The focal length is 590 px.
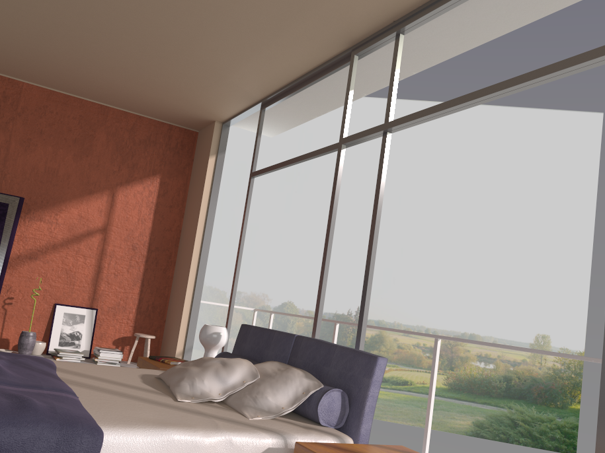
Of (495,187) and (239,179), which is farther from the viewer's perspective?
(239,179)

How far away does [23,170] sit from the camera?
248 inches

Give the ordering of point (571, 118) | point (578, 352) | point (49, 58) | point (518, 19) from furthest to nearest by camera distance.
point (571, 118)
point (578, 352)
point (49, 58)
point (518, 19)

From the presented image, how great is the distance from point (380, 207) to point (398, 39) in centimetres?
118

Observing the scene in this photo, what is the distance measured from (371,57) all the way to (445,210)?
19.0m

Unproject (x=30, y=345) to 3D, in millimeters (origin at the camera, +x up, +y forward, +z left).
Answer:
(-1207, 5849, 2747)

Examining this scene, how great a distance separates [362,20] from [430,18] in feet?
1.69

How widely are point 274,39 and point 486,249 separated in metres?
19.5

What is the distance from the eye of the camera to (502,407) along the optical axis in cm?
2141

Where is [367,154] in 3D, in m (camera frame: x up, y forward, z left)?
(2.91, 23.93, -2.65)

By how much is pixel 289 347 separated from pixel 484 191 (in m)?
20.7

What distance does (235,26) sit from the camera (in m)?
4.46

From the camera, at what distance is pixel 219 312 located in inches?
938

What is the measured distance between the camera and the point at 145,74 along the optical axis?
5.68 metres

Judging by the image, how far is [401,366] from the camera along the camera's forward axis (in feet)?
73.0

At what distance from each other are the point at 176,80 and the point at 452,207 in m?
18.7

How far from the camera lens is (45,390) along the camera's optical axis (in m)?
2.53

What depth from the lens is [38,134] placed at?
6389mm

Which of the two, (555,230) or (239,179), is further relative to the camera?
(239,179)

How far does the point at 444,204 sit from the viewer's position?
75.7ft

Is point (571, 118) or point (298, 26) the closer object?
point (298, 26)

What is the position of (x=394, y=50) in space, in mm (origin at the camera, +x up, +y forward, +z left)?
(1218, 4092, -635)

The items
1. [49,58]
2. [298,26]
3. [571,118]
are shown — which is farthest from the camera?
[571,118]
